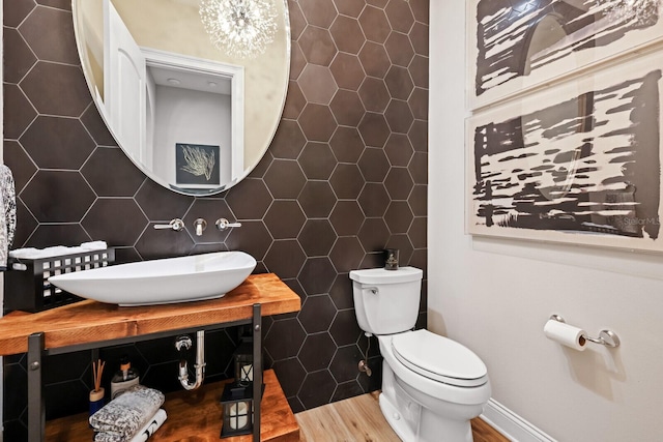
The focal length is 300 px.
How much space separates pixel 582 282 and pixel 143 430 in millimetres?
1832

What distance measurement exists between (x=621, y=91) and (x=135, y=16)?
2000 mm

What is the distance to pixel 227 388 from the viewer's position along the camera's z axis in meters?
1.23

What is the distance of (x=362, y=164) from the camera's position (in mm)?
1811

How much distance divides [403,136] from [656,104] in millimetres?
1121

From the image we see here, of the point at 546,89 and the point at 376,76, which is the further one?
the point at 376,76

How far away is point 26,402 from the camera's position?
122 centimetres

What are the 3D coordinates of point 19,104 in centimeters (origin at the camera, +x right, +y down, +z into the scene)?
(-125, -47, 120)

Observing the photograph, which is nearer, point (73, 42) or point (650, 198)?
point (650, 198)

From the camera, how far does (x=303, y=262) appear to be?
5.52 feet

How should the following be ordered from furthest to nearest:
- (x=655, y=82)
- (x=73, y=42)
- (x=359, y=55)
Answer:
(x=359, y=55) → (x=73, y=42) → (x=655, y=82)

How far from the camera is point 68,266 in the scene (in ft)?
3.52

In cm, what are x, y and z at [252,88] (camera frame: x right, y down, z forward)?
(-40, -68, 154)

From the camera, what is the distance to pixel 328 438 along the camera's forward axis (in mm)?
1526

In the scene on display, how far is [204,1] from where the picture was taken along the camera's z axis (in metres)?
1.44

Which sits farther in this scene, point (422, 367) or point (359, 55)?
point (359, 55)

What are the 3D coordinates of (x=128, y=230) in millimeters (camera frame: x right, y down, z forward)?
(-911, 42, 1355)

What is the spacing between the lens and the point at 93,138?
1.31 meters

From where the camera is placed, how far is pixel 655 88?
1030mm

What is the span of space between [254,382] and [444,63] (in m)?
2.03

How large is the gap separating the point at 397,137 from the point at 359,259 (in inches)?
31.8

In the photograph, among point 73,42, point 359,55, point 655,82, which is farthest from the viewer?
point 359,55

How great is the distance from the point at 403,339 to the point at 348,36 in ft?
5.70
